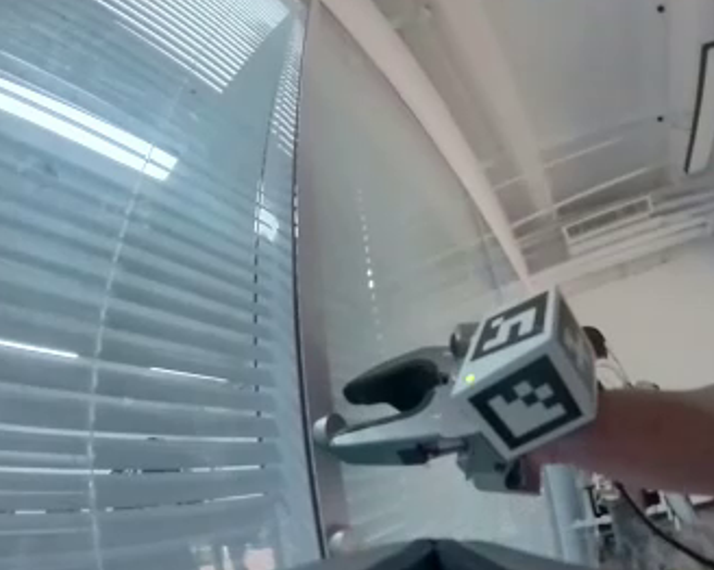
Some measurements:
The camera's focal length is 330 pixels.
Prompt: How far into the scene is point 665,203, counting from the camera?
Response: 227 cm.

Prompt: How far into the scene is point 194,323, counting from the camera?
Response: 25 cm.

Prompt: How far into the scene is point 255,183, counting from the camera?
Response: 38 cm.

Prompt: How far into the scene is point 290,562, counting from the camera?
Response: 20 cm.

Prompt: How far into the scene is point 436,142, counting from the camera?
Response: 131 cm.

